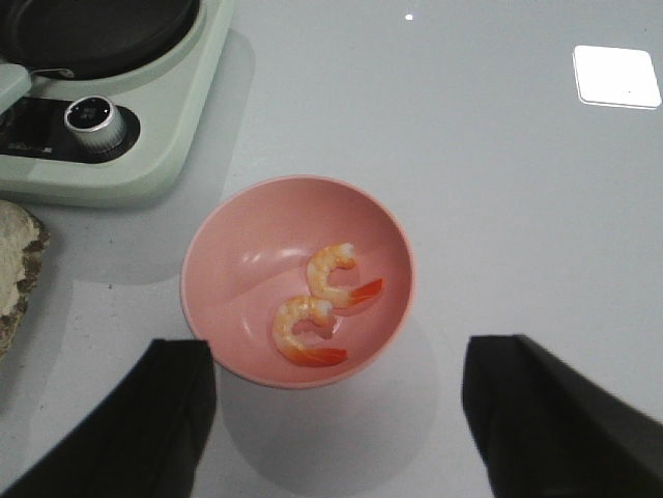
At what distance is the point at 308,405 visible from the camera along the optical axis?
1.034 feet

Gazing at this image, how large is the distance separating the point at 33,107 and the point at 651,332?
0.44 m

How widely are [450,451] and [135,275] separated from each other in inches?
9.30

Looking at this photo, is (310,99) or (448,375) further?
(310,99)

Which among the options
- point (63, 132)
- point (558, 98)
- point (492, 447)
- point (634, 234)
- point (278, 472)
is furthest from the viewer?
point (558, 98)

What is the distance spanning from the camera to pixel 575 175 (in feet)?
1.31

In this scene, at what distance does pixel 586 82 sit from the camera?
0.45 metres

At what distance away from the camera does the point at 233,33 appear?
0.48m

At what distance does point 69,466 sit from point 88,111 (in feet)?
1.00

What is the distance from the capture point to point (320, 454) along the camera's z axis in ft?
0.99

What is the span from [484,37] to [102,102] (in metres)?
0.34

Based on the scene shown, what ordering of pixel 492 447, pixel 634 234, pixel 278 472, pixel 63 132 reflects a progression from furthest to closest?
pixel 634 234 → pixel 63 132 → pixel 278 472 → pixel 492 447

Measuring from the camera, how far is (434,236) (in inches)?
14.65

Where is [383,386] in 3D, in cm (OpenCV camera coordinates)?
(3.5, 9.3, 32.0)

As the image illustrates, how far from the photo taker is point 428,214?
38.2 cm

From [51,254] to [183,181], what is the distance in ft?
0.35

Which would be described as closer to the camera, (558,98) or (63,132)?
(63,132)

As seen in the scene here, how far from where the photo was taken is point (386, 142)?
0.42 m

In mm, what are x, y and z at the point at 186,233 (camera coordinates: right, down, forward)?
(-104, -2, 375)

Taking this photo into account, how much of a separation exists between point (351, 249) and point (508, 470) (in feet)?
0.84

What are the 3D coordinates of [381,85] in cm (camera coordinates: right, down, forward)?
(4.7, -13.3, 44.9)

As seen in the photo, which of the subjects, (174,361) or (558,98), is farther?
(558,98)

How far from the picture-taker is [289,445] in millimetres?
304
